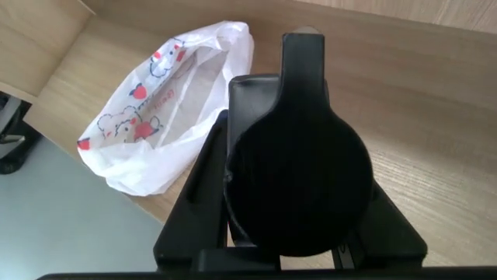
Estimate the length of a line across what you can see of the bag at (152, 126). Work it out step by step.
Physical span: about 33.8 cm
Edges: (108, 185), (233, 21)
Span in the image = sqrt((233 - 108)^2 + (185 - 21)^2) = 206 px
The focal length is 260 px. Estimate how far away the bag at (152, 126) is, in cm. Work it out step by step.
Distance = focal length * physical span / span in the image = 260 * 33.8 / 206 = 42.7 cm
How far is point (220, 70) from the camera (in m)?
0.474
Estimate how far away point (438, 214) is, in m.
0.314
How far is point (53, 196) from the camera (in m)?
1.436
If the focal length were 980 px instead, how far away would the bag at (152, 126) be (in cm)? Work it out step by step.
Distance = focal length * physical span / span in the image = 980 * 33.8 / 206 = 160.8 cm
